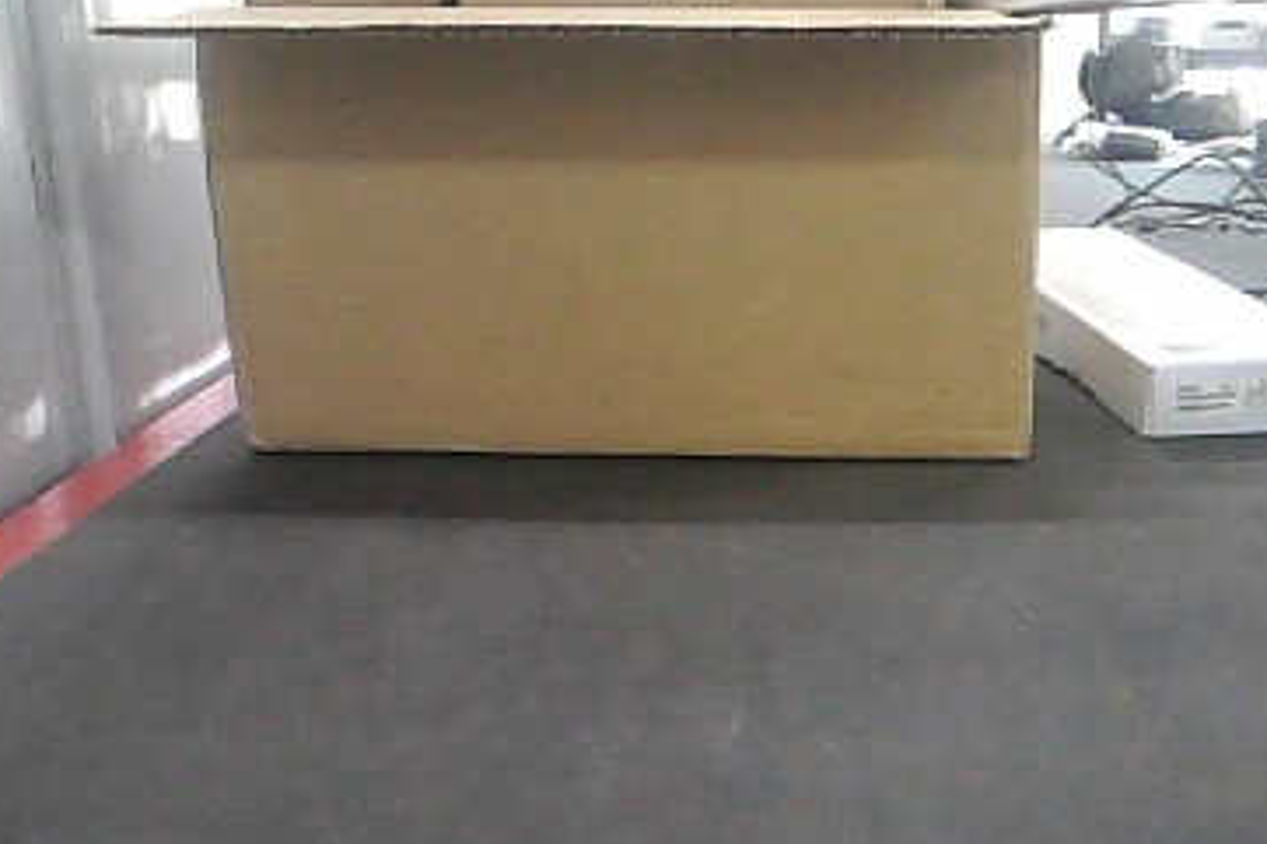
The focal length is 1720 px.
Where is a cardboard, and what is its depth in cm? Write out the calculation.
Pixel: (516, 229)
Edges: (217, 229), (1032, 235)
Span in pixels = sqrt((1032 - 217)**2 + (235 - 229)**2) = 815 px
Physical span ~ 45.0 cm
Depth = focal length * physical span / span in pixels = 1720 * 45.0 / 815 = 95.0 cm
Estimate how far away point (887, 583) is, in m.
0.793
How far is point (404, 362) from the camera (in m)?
0.982
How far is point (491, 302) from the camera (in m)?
0.969
